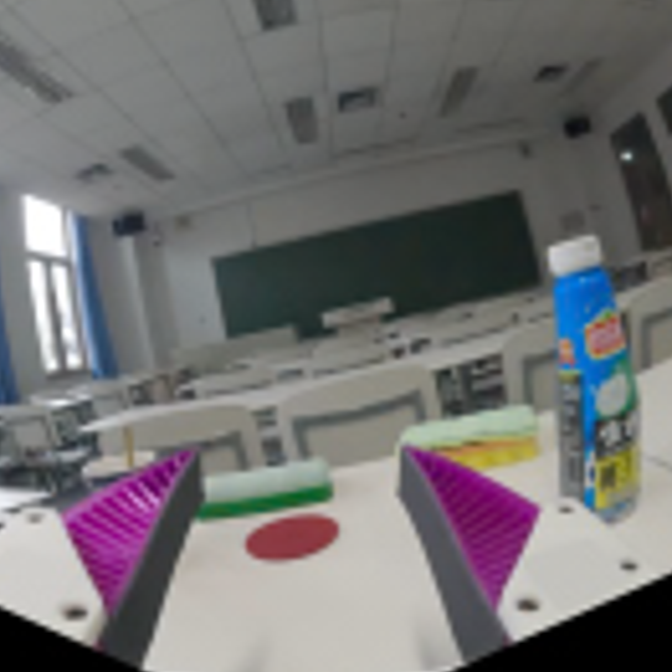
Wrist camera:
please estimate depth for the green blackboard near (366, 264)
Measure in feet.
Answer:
19.5ft.
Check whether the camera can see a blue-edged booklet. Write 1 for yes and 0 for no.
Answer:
0
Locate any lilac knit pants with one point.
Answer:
I'd need a view that shows the lilac knit pants, and this one doesn't.
